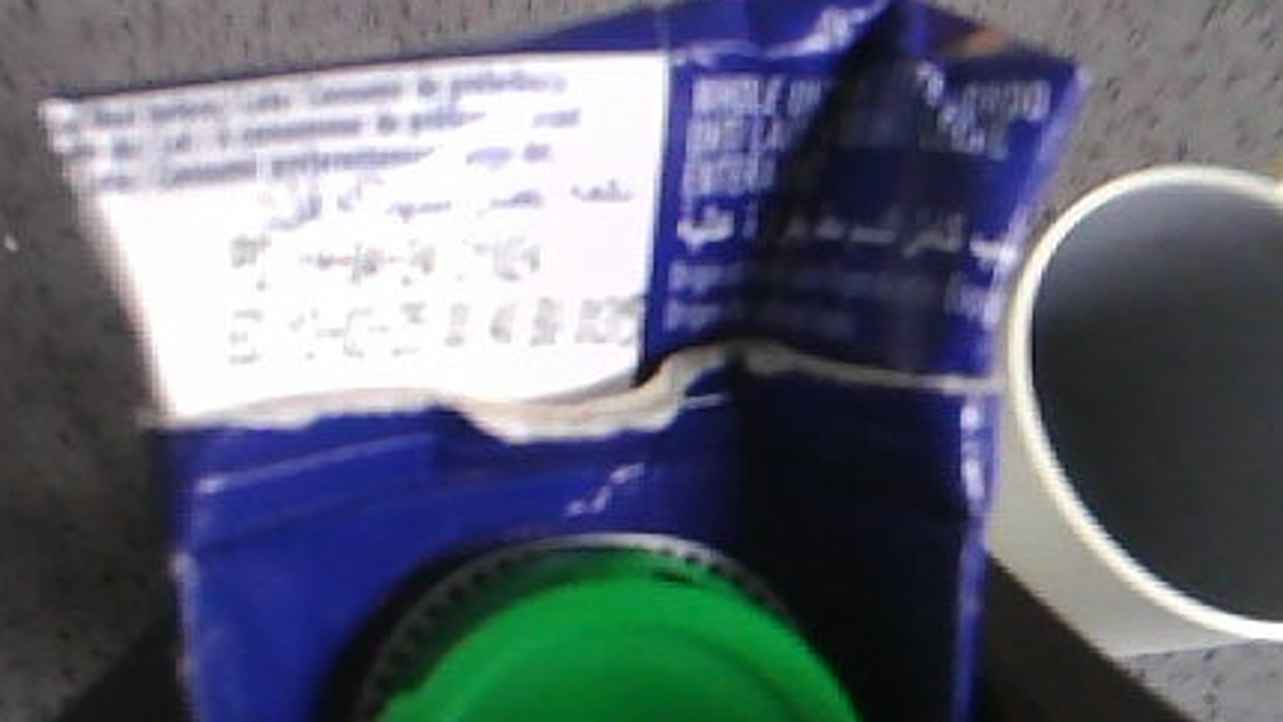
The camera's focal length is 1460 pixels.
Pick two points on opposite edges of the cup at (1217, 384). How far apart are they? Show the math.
True span ≈ 8.5 cm
Edge pixels: (1206, 167), (1231, 640)
Span in pixels = √((1231 − 1206)² + (640 − 167)²) = 474 px
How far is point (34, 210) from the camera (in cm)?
31.5
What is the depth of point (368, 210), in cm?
7.7
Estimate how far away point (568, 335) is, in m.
0.085
